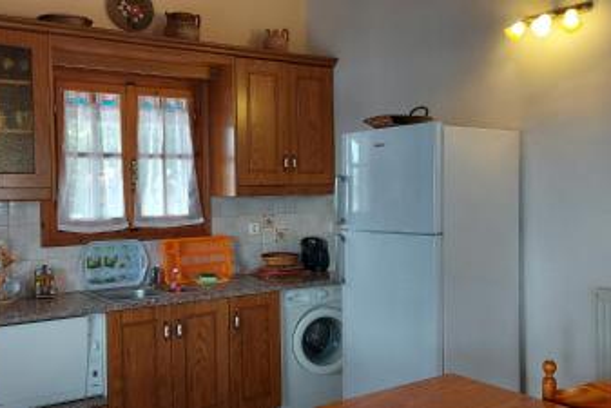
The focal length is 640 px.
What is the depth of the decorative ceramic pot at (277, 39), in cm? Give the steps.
Opposite edges: (263, 40), (289, 39)
Physical span ≈ 16.1 cm
Apparent span = √((289 − 263)² + (40 − 39)²) = 26 px
Depth = focal length × physical span ÷ apparent span = 640 × 16.1 ÷ 26 = 396.3 cm
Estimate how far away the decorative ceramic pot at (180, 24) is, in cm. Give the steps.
Opposite edges: (164, 26), (200, 26)
Physical span ≈ 20.3 cm
Apparent span = 200 − 164 = 36 px
Depth = focal length × physical span ÷ apparent span = 640 × 20.3 ÷ 36 = 360.9 cm
